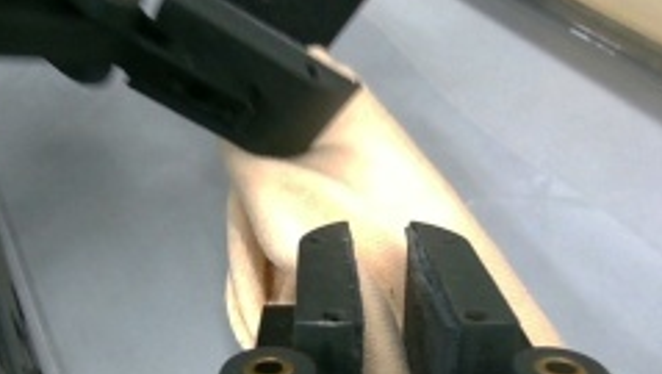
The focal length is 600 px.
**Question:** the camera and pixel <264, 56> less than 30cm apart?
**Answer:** Yes.

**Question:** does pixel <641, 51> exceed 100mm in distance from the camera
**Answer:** Yes.

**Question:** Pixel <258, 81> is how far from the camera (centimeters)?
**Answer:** 12cm.

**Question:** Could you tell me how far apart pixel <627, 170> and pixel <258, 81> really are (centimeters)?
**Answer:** 10cm.

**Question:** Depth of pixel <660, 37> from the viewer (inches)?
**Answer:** 7in.

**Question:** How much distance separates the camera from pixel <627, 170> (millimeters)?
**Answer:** 157mm.

